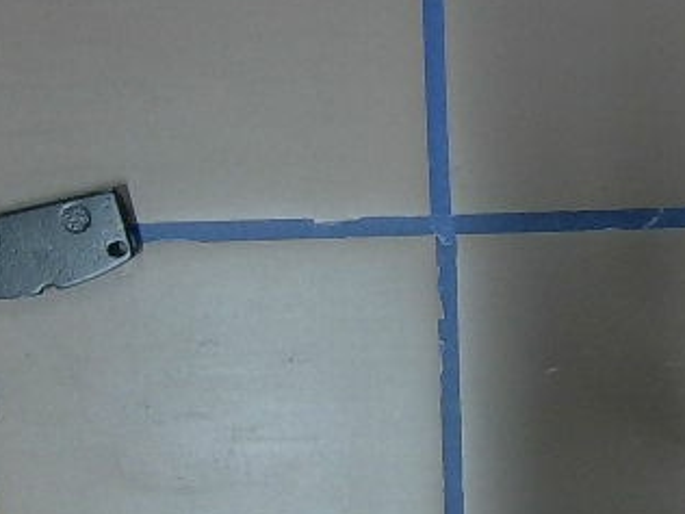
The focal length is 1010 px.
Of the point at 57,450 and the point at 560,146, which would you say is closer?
the point at 560,146

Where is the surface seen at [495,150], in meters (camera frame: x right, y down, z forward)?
(0.074, -0.052, 0.487)

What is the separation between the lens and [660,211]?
1.573ft

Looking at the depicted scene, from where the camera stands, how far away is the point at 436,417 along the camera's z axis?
0.501m

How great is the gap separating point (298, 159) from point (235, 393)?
0.397 feet

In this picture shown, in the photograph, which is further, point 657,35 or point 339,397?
point 339,397

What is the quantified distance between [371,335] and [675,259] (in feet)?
0.508

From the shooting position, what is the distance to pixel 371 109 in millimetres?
493

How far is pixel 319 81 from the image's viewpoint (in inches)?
19.50

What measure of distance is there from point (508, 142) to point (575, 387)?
0.126 meters

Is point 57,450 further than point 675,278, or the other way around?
point 57,450

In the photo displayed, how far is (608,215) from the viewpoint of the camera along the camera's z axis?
0.483 meters

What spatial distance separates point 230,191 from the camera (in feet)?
1.656

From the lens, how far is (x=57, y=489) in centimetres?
52.7

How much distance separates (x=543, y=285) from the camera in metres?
0.489

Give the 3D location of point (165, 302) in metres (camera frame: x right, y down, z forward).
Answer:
(-0.086, 0.023, 0.513)

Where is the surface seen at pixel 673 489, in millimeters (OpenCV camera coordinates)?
(167, 118, 489)

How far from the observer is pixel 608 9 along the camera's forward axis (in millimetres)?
475

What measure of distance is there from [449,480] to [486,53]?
21.2 cm

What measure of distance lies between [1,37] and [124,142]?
0.245 feet

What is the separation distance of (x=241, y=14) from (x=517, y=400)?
0.753ft
